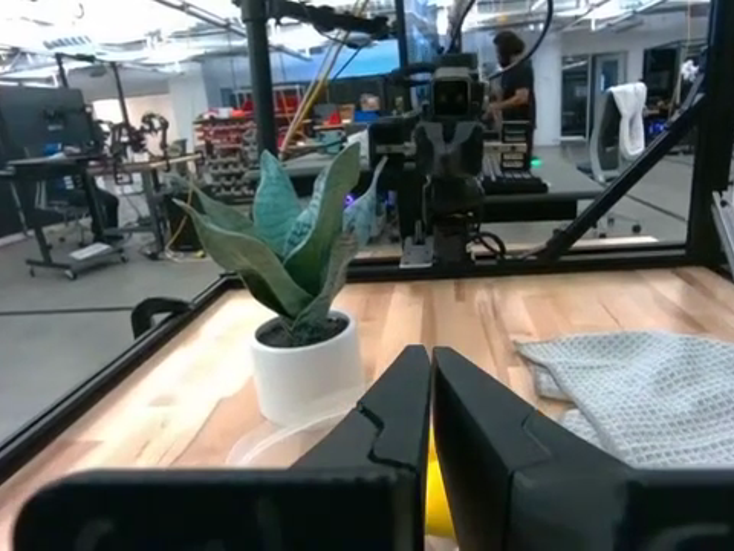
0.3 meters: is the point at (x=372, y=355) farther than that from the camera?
yes
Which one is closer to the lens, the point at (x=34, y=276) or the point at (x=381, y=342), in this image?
the point at (x=381, y=342)
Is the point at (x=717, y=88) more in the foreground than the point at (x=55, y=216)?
yes
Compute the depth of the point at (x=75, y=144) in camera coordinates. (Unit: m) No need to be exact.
4.0 meters
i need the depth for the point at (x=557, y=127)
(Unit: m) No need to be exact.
4.4 meters
